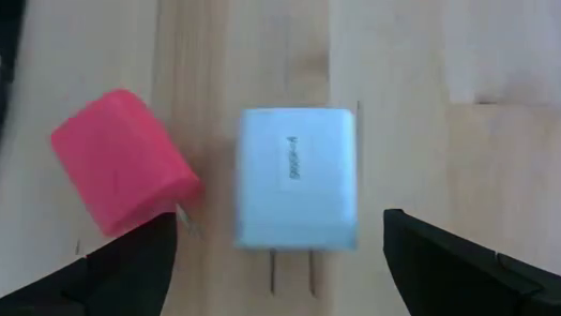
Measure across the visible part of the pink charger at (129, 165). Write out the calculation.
Actual size ≈ 3.3 cm
Edge pixels: (81, 198), (170, 139)
Size in the image = sqrt((170 - 81)^2 + (198 - 139)^2) = 107 px
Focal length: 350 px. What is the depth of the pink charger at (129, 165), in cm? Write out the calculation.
Distance from the camera = focal length * actual size / size in the image = 350 * 3.3 / 107 = 10.8 cm
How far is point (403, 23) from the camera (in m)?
0.143
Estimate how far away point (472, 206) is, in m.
0.128
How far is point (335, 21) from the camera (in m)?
0.146
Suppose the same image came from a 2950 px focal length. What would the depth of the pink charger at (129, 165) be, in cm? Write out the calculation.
Distance from the camera = focal length * actual size / size in the image = 2950 * 3.3 / 107 = 91.0 cm
